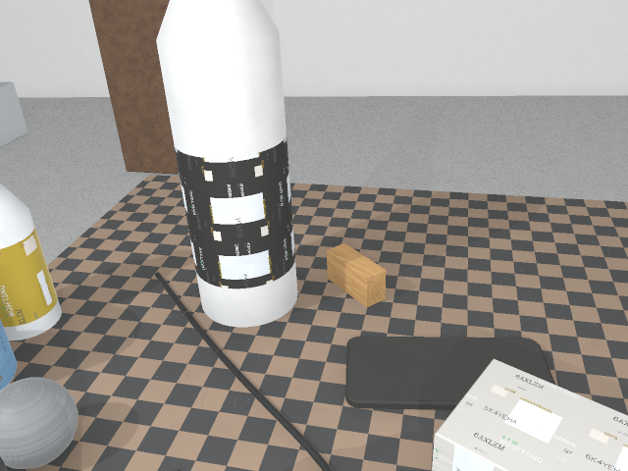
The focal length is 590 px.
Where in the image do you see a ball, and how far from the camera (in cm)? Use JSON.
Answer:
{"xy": [35, 422], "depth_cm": 35.9}

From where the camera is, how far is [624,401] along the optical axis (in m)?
0.412

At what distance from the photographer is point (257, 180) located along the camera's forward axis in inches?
17.37

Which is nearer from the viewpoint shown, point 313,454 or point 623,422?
point 623,422

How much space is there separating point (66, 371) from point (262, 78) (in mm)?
275

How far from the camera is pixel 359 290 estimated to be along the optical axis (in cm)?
51.9

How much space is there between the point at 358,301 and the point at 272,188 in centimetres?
14.0

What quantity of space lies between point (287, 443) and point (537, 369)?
19.0cm

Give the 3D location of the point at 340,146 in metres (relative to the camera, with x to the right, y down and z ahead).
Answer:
(0.133, -0.454, 3.014)

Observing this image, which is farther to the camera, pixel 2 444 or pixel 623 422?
pixel 2 444

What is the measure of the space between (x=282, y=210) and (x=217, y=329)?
119 mm

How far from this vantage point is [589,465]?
27.7 centimetres

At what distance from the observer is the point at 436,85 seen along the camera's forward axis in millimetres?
3650

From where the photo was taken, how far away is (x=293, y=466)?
0.378 metres

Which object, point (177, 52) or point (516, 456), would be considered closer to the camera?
point (516, 456)

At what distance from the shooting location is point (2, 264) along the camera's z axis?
0.466m

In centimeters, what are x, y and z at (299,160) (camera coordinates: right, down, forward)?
(-7.0, -36.7, 288.0)

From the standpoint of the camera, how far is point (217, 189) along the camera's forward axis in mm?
439
